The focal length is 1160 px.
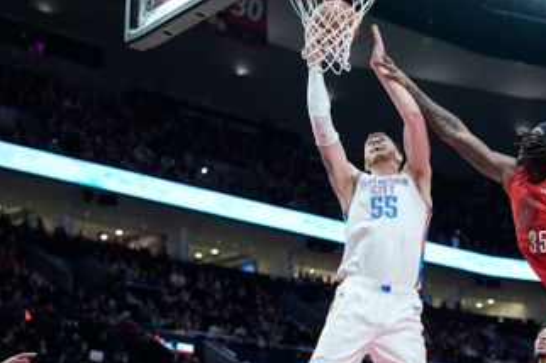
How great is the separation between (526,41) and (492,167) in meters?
28.2

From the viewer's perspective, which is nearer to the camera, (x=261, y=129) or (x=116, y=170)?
(x=116, y=170)

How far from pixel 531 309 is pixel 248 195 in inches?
577

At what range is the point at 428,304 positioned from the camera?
36.6 meters

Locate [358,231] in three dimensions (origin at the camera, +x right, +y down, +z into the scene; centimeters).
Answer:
(51, 30, 682)

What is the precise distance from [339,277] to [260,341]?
22.0 metres

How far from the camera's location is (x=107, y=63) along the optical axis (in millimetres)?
34245

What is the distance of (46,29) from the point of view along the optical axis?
3297 cm

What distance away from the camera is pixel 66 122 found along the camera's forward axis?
3201 centimetres

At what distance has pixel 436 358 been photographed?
3121 centimetres

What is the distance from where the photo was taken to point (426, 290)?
130 feet

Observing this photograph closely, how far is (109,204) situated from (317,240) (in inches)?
265

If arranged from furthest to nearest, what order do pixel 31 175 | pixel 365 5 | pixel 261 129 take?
pixel 261 129, pixel 31 175, pixel 365 5

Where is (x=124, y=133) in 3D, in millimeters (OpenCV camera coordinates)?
(-4087, -1321, 33062)

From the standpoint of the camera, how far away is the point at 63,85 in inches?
1336

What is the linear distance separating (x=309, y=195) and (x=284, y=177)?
974 mm

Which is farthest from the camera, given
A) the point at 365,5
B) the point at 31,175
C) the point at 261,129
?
the point at 261,129

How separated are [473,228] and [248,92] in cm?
860

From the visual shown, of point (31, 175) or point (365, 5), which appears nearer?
point (365, 5)

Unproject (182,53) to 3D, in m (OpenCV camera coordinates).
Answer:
(-2.52, -3.61, 33.60)

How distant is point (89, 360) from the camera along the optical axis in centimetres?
2351

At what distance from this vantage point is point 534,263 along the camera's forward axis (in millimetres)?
6190
